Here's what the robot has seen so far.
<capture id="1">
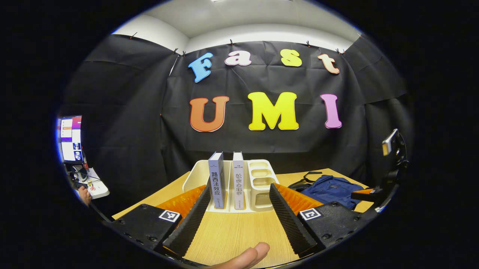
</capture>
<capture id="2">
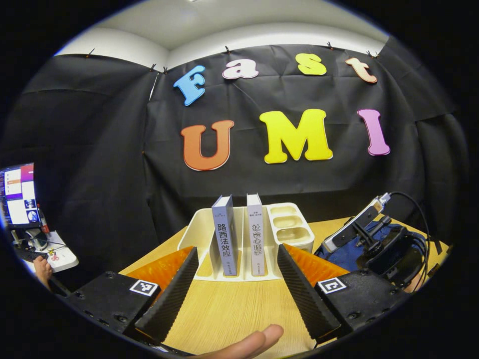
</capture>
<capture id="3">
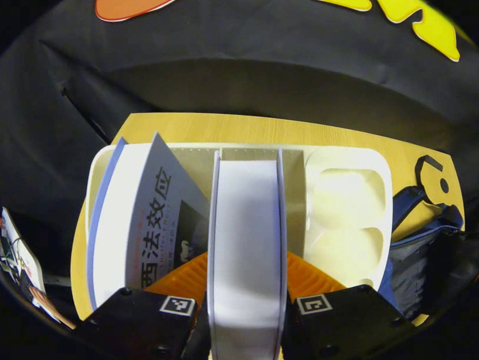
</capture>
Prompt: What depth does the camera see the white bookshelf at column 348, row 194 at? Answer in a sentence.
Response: From the viewpoint of this photo, the white bookshelf at column 348, row 194 is 16.4 cm away.

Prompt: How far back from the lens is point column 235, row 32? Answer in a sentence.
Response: From the viewpoint of this photo, point column 235, row 32 is 22.2 cm away.

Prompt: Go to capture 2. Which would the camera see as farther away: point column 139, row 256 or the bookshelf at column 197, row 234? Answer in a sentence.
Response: Of point column 139, row 256 and the bookshelf at column 197, row 234, the one sitting further away is point column 139, row 256.

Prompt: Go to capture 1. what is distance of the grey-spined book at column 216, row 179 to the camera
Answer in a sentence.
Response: The grey-spined book at column 216, row 179 lies at roughly 35.7 cm from the camera.

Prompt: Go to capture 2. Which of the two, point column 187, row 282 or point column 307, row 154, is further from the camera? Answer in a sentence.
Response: Between point column 187, row 282 and point column 307, row 154, the object deeper in the scene is point column 307, row 154.

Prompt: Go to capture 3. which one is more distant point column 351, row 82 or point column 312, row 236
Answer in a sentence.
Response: Between point column 351, row 82 and point column 312, row 236, the more distant from the lens is point column 351, row 82.

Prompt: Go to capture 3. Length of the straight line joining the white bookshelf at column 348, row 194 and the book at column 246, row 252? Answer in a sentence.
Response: The straight-line distance between the white bookshelf at column 348, row 194 and the book at column 246, row 252 is 12.8 cm.

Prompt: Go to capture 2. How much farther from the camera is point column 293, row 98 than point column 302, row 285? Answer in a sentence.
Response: Point column 293, row 98 is farther from the camera than point column 302, row 285 by 62.2 cm.

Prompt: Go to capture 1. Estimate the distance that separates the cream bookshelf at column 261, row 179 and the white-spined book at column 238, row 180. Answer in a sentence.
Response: In the real scene, the cream bookshelf at column 261, row 179 and the white-spined book at column 238, row 180 are separated by 10.6 cm, point to point.

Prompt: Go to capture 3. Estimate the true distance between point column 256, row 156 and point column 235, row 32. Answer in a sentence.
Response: A string stretched from point column 256, row 156 to point column 235, row 32 would measure 26.5 cm.

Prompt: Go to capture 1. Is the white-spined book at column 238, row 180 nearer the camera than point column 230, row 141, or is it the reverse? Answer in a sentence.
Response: Comparing the white-spined book at column 238, row 180 and point column 230, row 141, the smaller distance from the camera belongs to the white-spined book at column 238, row 180.

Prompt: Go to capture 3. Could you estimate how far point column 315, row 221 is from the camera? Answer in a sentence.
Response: The camera is separated from point column 315, row 221 by 15.8 cm.

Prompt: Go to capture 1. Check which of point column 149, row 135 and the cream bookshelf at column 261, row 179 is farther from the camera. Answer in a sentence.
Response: Of point column 149, row 135 and the cream bookshelf at column 261, row 179, the one farther from the camera is point column 149, row 135.

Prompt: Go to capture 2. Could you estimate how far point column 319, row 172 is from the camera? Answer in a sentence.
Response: Relative to the camera, point column 319, row 172 sits at a depth of 68.1 cm.

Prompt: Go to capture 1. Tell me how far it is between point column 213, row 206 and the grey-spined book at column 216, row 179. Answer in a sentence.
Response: As the crow flies, point column 213, row 206 to the grey-spined book at column 216, row 179 is 14.2 cm.

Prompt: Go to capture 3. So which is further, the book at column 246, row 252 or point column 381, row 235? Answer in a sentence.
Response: For the book at column 246, row 252 versus point column 381, row 235, the deeper object is point column 381, row 235.

